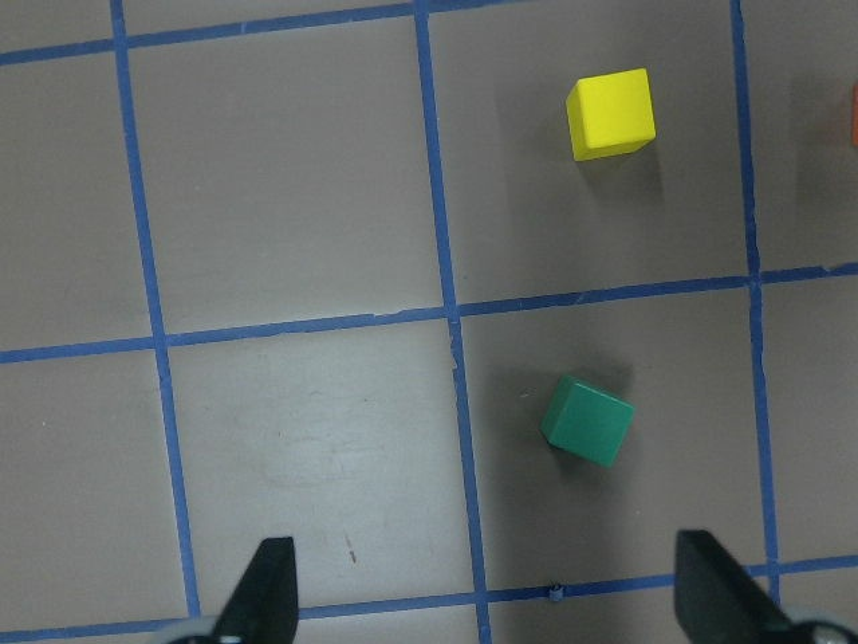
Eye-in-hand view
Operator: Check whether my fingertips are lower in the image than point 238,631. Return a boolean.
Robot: False.
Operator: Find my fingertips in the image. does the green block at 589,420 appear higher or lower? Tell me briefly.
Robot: The green block at 589,420 is higher in the image.
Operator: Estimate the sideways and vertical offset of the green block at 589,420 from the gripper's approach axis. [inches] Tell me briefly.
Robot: The gripper should go 4.0 inches right and 1.9 inches down.
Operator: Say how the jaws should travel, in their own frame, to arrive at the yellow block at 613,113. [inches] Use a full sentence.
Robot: Relative to the gripper's fingertips, the yellow block at 613,113 is positioned 4.5 inches right, 6.9 inches up and 12.1 inches forward.
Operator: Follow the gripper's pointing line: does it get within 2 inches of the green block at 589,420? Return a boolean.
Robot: False
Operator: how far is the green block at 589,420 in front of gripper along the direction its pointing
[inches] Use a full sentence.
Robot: The approach-axis offset between the TCP and the green block at 589,420 is 11.7 inches.
